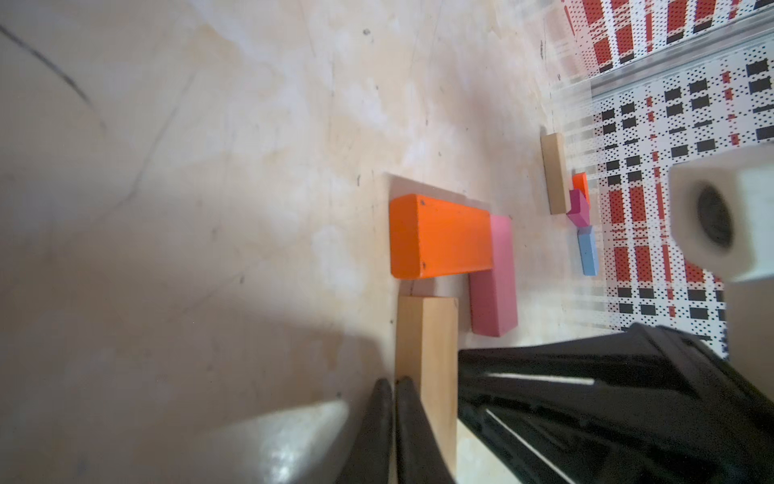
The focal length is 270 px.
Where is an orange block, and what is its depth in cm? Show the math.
Position in the image: (439, 232)
Edge pixels: (440, 200), (442, 275)
Size in the image = sqrt((442 - 440)^2 + (275 - 200)^2) = 75 px
Actual size ≈ 2.8 cm
Depth = focal length * actual size / size in the image = 270 * 2.8 / 75 = 10.1 cm
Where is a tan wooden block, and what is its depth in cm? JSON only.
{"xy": [425, 338], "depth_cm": 9.9}
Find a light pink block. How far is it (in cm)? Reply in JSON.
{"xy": [493, 284], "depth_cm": 14.1}
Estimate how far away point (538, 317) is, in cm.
23.0
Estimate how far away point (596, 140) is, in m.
0.615
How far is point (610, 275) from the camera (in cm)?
58.6
